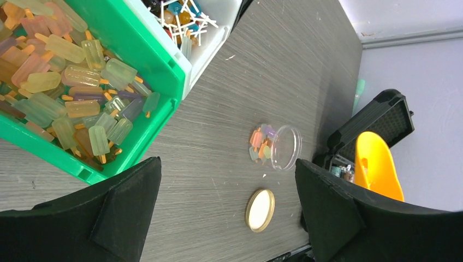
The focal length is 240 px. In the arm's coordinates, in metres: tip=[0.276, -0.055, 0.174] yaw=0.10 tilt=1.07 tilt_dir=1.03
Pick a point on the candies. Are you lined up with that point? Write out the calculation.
Candies: at (65, 98)
Where the gripper would land if lowered vertically: (137, 143)
Gap right in the image ~ -0.051 m
Gap up in the image ~ 0.042 m
Image right, in the arm's axes = (cos(yaw), sin(yaw)) = (cos(0.10), sin(0.10)) = (0.995, 0.100)
Image up, in the arm's axes = (-sin(yaw), cos(yaw)) = (-0.100, 0.995)
Move = gap right * image right + gap up * image up = -0.051 * (0.995, 0.100) + 0.042 * (-0.100, 0.995) = (-0.055, 0.037) m
Goal = tip + move = (0.276, -0.055) + (-0.055, 0.037) = (0.221, -0.018) m
Distance to move = sqrt((-0.055)**2 + 0.037**2) = 0.066 m
Lined up (within 0.02 m)? 0.066 >= 0.02, so no
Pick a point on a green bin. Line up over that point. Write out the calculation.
Green bin: at (155, 49)
Where the gripper would land if lowered vertically: (137, 143)
Gap right in the image ~ -0.002 m
Gap up in the image ~ 0.083 m
Image right, in the arm's axes = (cos(yaw), sin(yaw)) = (cos(0.10), sin(0.10)) = (0.995, 0.100)
Image up, in the arm's axes = (-sin(yaw), cos(yaw)) = (-0.100, 0.995)
Move = gap right * image right + gap up * image up = -0.002 * (0.995, 0.100) + 0.083 * (-0.100, 0.995) = (-0.010, 0.082) m
Goal = tip + move = (0.276, -0.055) + (-0.010, 0.082) = (0.266, 0.027) m
Distance to move = sqrt((-0.010)**2 + 0.082**2) = 0.083 m
Lined up to begin with (within 0.02 m)? 0.083 >= 0.02, so no
